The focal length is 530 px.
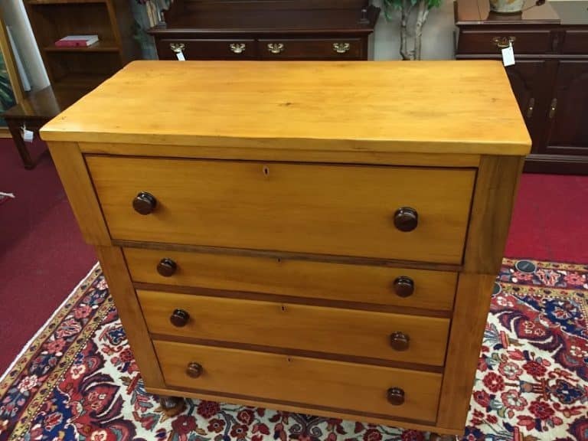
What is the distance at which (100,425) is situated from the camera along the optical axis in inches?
61.9

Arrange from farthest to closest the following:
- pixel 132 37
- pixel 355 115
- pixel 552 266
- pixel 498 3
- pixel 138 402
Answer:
1. pixel 132 37
2. pixel 498 3
3. pixel 552 266
4. pixel 138 402
5. pixel 355 115

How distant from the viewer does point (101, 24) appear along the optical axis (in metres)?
3.27

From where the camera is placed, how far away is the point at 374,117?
103 cm

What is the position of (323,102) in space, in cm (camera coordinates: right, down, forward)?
(6, -25, 111)

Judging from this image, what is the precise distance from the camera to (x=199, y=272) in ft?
4.08

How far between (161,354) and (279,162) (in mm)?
724

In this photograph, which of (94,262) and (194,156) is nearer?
(194,156)

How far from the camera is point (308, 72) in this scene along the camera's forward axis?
4.18 feet

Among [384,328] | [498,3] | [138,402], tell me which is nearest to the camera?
[384,328]

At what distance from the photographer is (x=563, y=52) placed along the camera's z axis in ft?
7.82

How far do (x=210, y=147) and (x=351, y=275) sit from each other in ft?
1.35

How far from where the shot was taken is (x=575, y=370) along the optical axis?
5.43 feet

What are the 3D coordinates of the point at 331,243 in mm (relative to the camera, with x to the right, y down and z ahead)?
(80, 47, 1104)

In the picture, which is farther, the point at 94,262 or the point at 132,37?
the point at 132,37

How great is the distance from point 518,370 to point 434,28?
200 cm

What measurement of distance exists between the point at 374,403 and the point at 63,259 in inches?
61.0

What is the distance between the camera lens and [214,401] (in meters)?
1.56

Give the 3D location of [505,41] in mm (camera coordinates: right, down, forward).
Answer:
(965, -815, 2396)

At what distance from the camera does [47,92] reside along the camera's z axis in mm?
3125

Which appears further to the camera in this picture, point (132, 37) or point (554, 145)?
point (132, 37)

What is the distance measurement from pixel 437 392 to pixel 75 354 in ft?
4.03

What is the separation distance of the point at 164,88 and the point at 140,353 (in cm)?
72
